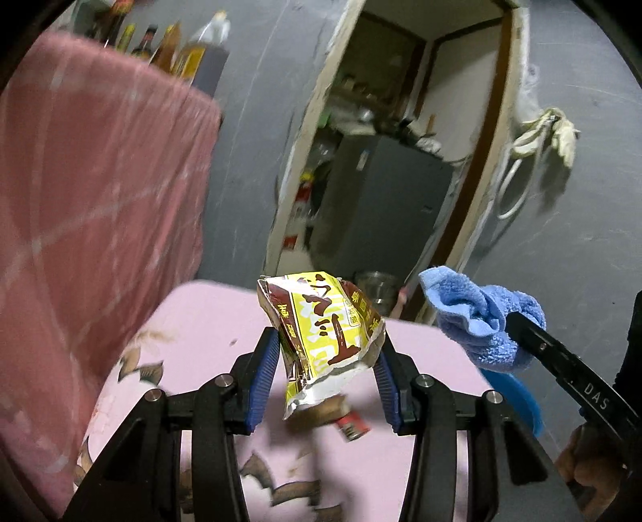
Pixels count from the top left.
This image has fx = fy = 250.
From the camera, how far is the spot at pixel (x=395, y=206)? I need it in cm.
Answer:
The spot at pixel (x=395, y=206) sits about 114.1cm away.
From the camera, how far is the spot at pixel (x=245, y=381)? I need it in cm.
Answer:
The spot at pixel (x=245, y=381) sits about 7.8cm away.
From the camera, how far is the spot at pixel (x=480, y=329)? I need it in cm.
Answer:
The spot at pixel (x=480, y=329) sits about 12.7cm away.
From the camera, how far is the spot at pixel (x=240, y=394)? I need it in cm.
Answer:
The spot at pixel (x=240, y=394) sits about 7.3cm away.
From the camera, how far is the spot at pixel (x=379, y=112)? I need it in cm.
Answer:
The spot at pixel (x=379, y=112) sits about 168.0cm away.
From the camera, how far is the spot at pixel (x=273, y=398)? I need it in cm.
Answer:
The spot at pixel (x=273, y=398) sits about 19.5cm away.
